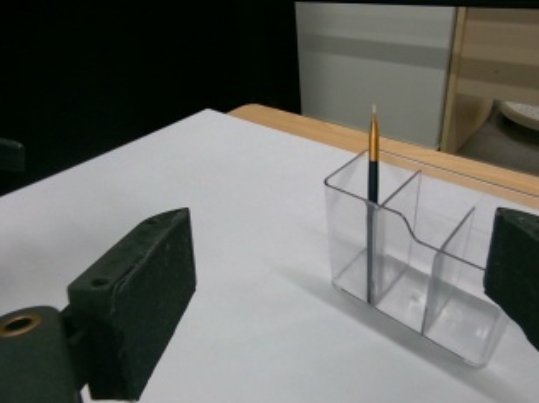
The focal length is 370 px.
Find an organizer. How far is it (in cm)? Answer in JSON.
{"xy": [412, 238], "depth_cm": 21.6}
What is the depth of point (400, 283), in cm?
24.3
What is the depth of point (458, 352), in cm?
24.1
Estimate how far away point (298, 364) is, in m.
0.25
